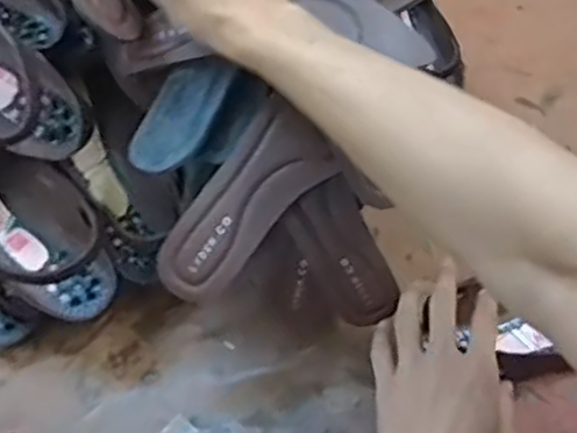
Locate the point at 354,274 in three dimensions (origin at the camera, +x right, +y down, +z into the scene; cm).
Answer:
(5.3, 4.4, 57.5)

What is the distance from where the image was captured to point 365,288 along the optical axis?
0.58 m

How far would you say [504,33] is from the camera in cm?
85.5

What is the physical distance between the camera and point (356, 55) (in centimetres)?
43.5

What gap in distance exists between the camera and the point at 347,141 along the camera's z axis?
0.44m

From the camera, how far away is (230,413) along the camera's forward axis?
0.62 metres

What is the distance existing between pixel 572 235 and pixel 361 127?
0.14 meters

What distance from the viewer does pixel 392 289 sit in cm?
58.4

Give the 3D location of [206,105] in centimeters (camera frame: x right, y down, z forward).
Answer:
(-5.6, -8.2, 55.8)

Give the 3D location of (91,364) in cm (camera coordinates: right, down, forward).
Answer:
(-15.5, 12.0, 66.2)

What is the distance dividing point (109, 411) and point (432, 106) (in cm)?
38.8

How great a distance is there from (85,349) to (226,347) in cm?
11.7

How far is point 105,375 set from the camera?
65.6cm

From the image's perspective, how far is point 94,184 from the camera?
67.8 cm

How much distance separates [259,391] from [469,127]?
332mm

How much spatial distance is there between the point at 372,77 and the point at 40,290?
34.4 centimetres

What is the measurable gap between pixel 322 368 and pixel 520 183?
0.32 meters

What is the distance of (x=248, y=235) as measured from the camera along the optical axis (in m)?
0.55
